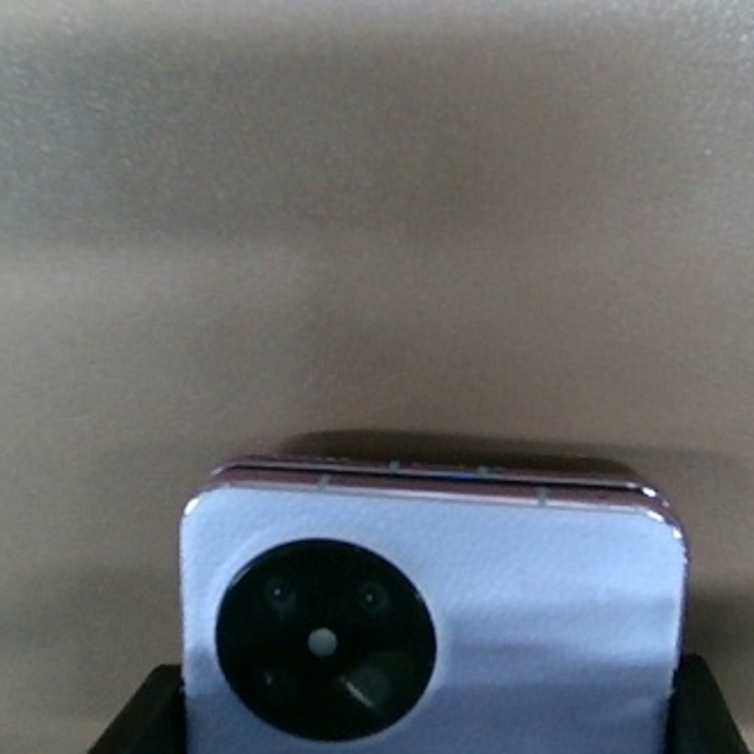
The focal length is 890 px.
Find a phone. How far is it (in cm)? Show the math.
Position in the image: (428, 651)
Endpoints: (185, 683), (672, 683)
Size in pixels = 672 - 185 = 487 px
True size ≈ 7.2 cm
Depth = focal length * true size / size in pixels = 890 * 7.2 / 487 = 13.2 cm
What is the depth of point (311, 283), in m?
0.139
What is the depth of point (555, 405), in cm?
14.3
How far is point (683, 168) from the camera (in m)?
0.131
